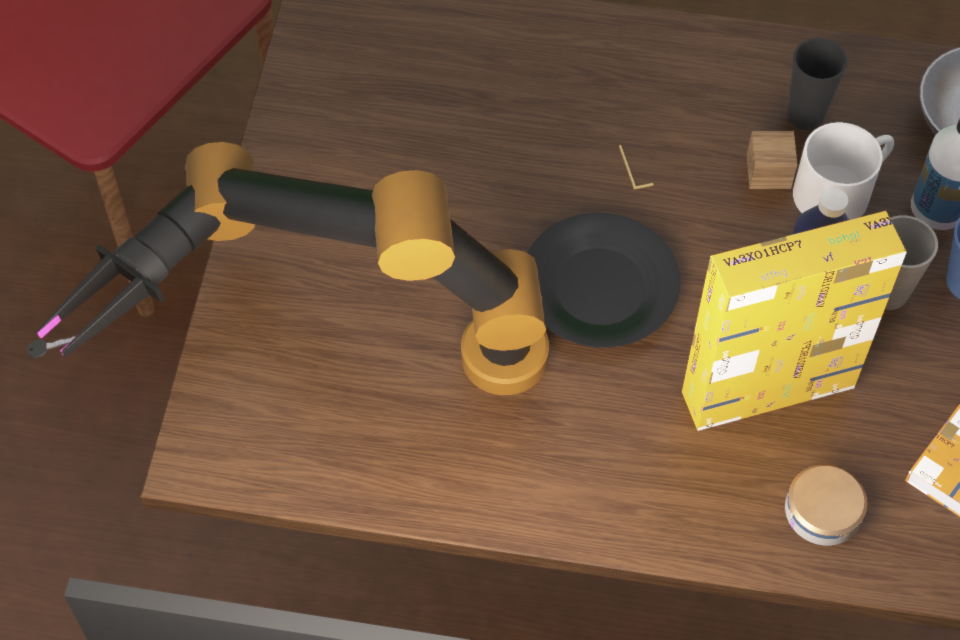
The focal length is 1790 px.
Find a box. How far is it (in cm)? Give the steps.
Location: (789, 318)
Edges: (692, 346), (890, 292)
Size in pixels = √((890 − 692)² + (346 − 292)²) = 205 px
True size ≈ 21.5 cm
Distance from the camera = focal length × true size ÷ size in pixels = 1790 × 21.5 ÷ 205 = 187.7 cm
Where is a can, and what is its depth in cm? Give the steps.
Location: (826, 504)
Edges: (788, 492), (863, 517)
Size in pixels = √((863 − 788)² + (517 − 492)²) = 79 px
True size ≈ 8.4 cm
Distance from the camera = focal length × true size ÷ size in pixels = 1790 × 8.4 ÷ 79 = 190.3 cm
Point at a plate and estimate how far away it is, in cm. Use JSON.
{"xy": [605, 279], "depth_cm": 211.4}
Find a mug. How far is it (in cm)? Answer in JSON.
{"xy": [840, 166], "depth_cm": 219.7}
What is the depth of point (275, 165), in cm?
220.1
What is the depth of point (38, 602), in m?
2.806
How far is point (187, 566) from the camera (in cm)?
283.7
